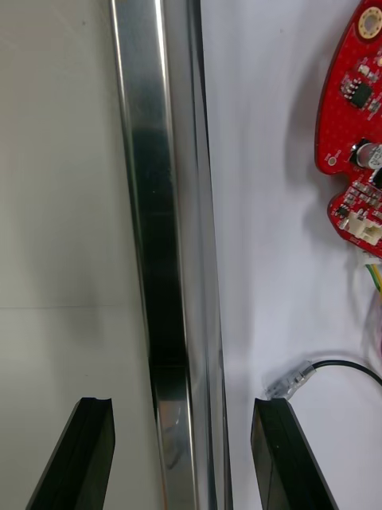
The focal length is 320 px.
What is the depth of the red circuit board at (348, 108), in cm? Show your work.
True size: about 5.5 cm
Edges: (348, 24), (348, 241)
Size in pixels = 241 - 24 = 217 px
Distance = focal length * true size / size in pixels = 320 * 5.5 / 217 = 8.1 cm
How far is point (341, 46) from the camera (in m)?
0.07
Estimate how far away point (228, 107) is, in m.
0.09
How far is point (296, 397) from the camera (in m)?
0.13
